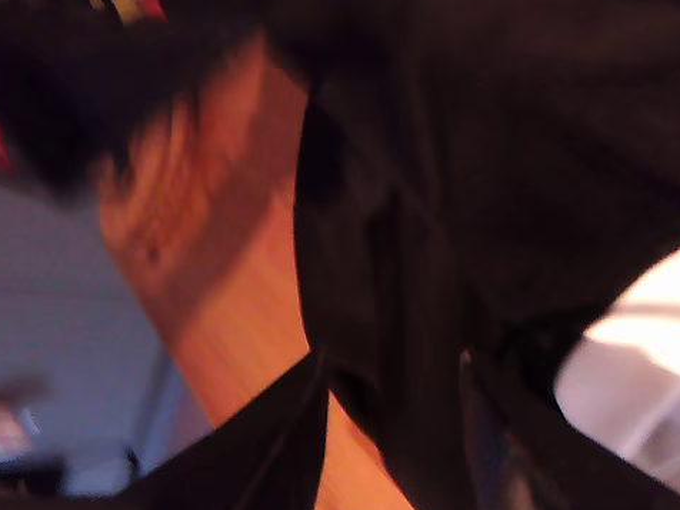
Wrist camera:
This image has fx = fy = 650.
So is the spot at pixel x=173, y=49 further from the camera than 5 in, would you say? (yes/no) Yes
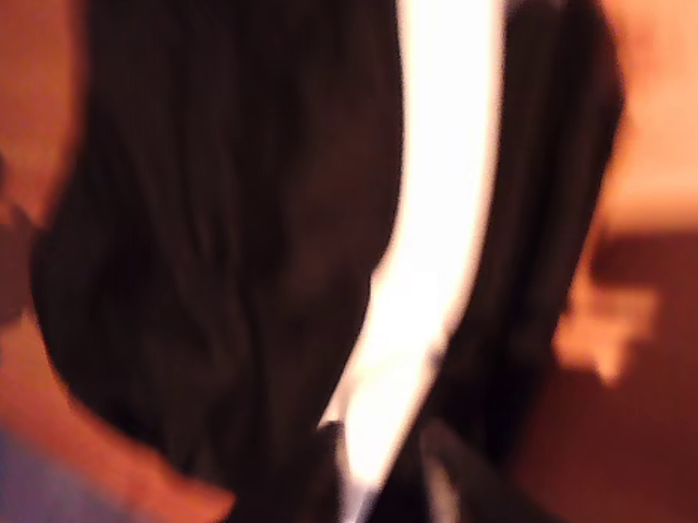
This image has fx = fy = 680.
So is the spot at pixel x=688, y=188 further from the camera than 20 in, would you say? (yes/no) No
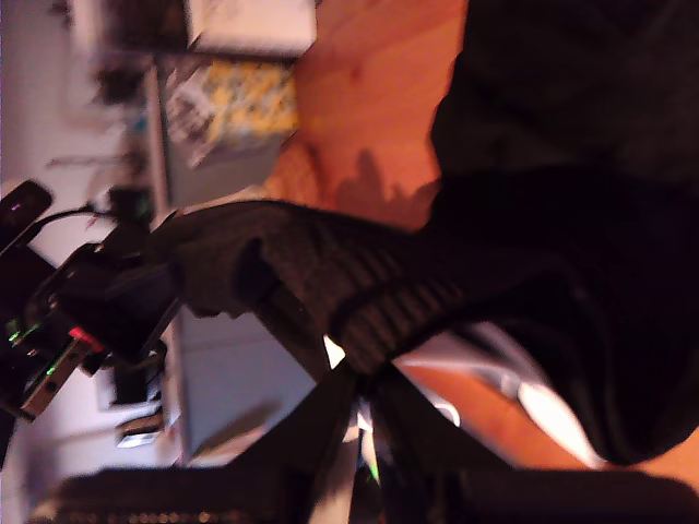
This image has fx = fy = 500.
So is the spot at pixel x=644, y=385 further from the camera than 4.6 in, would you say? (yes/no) Yes
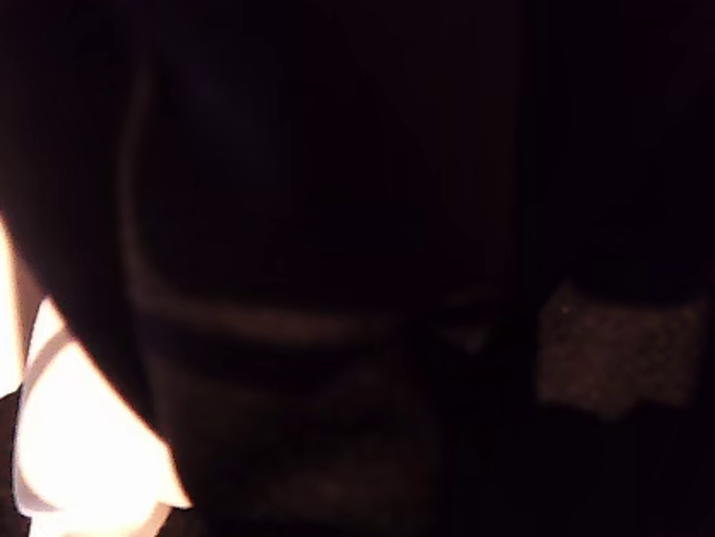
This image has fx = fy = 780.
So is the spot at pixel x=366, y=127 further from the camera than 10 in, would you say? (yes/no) No
